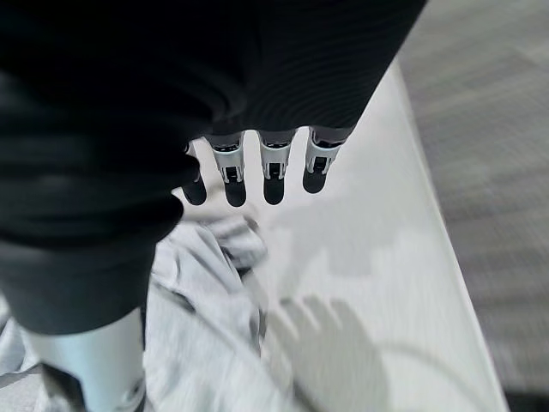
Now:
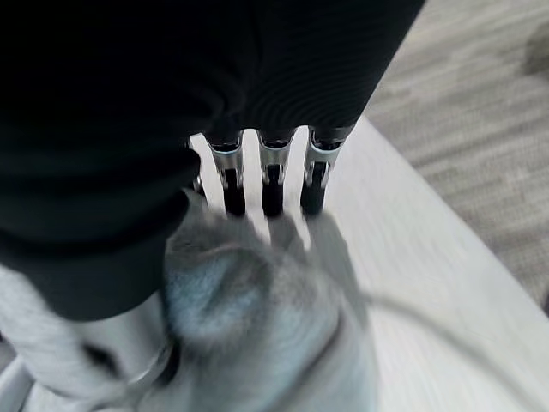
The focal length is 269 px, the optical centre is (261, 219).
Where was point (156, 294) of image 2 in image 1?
on the gripper
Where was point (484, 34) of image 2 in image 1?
out of view
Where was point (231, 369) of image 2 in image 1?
out of view
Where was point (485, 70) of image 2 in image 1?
out of view
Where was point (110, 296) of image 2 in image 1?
on the gripper
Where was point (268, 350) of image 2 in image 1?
out of view
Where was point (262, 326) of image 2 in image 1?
out of view
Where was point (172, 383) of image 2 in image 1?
out of view
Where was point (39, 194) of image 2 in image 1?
on the gripper
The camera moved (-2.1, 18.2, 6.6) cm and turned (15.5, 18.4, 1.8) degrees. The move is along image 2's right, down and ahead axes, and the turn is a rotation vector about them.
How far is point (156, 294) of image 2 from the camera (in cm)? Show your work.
Match in image 1: it moves with the camera, so can't triangulate
Estimated depth: about 6.6 cm
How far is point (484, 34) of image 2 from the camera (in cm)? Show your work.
Match in image 1: out of view, so can't triangulate
Estimated depth: about 93.1 cm
